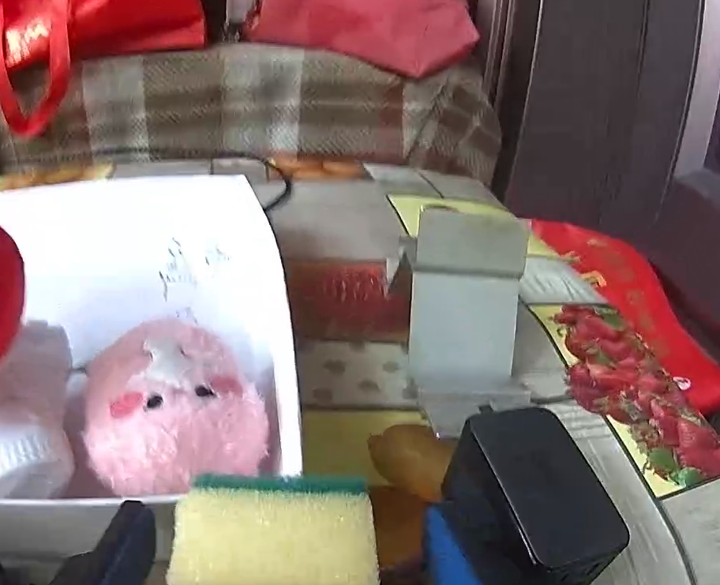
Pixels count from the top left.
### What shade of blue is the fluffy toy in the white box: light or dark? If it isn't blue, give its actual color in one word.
Pink

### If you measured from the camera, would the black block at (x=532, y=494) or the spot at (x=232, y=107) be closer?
black block

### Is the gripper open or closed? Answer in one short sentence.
The gripper is open, with its jaws spread apart.

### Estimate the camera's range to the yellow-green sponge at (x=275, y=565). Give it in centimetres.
8.3

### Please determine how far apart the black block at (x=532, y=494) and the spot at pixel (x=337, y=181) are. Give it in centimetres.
36.3

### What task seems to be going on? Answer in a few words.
Handling a sponge on a table

